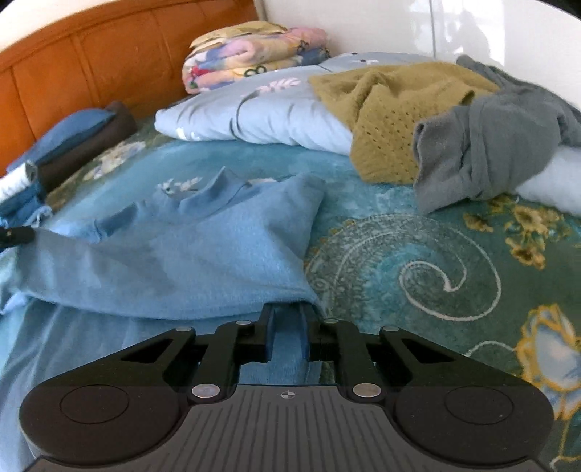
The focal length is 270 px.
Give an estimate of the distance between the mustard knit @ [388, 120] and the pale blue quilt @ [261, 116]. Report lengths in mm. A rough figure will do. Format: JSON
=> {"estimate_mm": 199}
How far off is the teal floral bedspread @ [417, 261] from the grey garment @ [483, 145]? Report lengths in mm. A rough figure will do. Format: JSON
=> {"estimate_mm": 126}
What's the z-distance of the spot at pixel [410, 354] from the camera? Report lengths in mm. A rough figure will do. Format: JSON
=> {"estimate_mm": 69}
